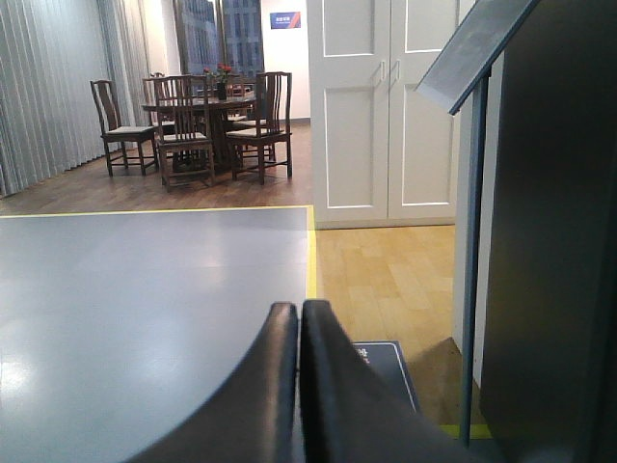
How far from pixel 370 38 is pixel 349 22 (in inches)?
5.48

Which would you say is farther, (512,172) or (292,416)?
(512,172)

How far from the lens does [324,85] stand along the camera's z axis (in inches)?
105.12

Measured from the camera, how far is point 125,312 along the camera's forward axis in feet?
6.738

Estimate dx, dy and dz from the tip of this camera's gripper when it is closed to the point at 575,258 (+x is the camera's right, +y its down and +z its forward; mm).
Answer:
(485, 49, 724)

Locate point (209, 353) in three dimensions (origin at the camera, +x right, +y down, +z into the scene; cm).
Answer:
(-31.3, 50.2, 172.5)

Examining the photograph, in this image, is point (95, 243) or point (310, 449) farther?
point (95, 243)

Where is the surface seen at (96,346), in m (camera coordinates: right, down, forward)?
(-0.746, 0.497, 1.802)

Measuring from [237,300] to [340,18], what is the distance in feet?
5.126

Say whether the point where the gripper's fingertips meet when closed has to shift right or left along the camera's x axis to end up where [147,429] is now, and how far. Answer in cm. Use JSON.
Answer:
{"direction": "left", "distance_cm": 42.7}

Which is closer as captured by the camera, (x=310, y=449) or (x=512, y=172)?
(x=310, y=449)

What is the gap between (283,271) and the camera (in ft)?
8.012

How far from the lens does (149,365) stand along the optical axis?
1672 millimetres

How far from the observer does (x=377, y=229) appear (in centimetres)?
296.1

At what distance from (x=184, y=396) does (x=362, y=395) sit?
1.595 metres

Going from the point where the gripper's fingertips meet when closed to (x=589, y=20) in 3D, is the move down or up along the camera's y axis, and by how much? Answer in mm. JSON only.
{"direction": "up", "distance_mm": 347}

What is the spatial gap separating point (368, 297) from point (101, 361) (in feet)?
3.625

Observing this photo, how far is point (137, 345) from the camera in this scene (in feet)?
5.889

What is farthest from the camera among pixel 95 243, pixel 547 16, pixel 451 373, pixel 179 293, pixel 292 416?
pixel 95 243

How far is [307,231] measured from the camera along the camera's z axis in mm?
3030

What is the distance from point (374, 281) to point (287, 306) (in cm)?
221.8

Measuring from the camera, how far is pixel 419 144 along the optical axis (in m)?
2.829

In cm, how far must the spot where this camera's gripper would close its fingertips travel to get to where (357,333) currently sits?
184.5

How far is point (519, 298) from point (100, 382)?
1.313 m

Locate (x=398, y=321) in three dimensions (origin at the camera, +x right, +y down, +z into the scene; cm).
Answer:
(40.9, 43.6, 193.2)

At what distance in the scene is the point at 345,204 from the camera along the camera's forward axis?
295.0 centimetres

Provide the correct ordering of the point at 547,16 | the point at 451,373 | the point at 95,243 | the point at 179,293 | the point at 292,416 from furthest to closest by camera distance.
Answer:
the point at 95,243 > the point at 179,293 > the point at 451,373 > the point at 547,16 > the point at 292,416
